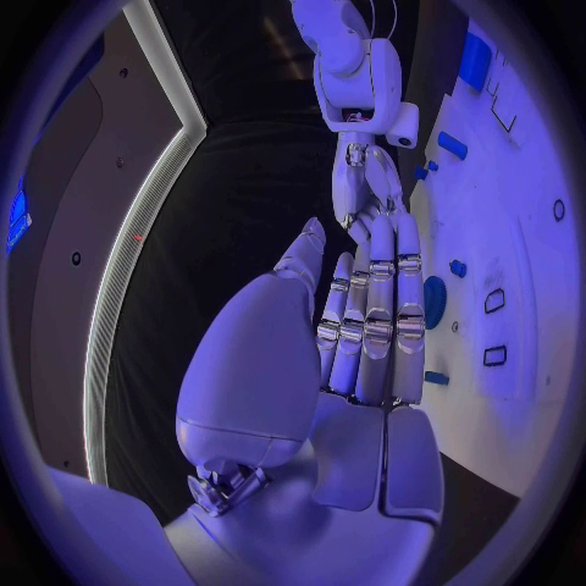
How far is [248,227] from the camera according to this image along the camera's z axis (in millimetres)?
725

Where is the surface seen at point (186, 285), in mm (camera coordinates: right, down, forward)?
(-564, -42, 755)

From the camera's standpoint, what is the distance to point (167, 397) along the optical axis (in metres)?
0.671

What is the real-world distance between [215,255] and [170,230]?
0.465 metres

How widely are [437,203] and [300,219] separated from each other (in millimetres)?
551

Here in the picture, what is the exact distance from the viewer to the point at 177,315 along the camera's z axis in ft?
2.421

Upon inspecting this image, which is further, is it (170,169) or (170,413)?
(170,169)

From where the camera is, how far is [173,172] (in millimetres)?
942

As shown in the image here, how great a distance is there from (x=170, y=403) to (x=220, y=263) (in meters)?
0.655

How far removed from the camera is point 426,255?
22.1cm

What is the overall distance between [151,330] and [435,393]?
1.182m

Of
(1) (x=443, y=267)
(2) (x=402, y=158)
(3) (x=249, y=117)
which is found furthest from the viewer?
(3) (x=249, y=117)

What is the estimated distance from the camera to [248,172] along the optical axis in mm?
781

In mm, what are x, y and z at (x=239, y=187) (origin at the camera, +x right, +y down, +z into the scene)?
(-292, -449, 777)

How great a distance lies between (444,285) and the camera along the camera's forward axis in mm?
165

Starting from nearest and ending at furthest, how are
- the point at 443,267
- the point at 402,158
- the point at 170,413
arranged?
the point at 443,267
the point at 402,158
the point at 170,413

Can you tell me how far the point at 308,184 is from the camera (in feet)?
2.300

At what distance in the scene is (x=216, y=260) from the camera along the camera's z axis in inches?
28.94

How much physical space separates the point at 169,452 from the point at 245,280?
902 millimetres

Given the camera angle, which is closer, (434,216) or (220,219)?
(434,216)

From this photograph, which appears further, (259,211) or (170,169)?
(170,169)

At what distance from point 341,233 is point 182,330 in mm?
821

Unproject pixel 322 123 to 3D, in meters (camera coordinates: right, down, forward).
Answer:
(0.152, -0.776, 0.752)
